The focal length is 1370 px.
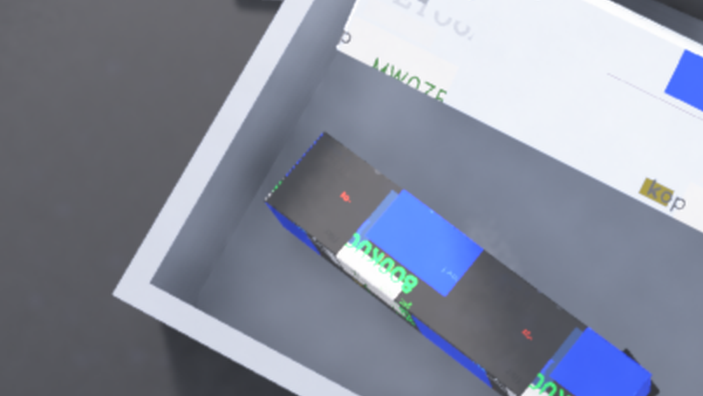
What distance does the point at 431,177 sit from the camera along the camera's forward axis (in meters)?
0.690

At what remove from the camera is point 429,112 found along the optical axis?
69.8cm

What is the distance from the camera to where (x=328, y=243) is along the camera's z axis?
2.077 ft

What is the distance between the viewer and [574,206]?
67.6cm

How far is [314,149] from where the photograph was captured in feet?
2.133

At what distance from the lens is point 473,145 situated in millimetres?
691

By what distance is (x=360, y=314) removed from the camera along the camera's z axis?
679 millimetres

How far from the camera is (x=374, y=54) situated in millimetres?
542

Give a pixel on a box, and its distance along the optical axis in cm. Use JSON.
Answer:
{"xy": [461, 297], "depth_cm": 61.3}
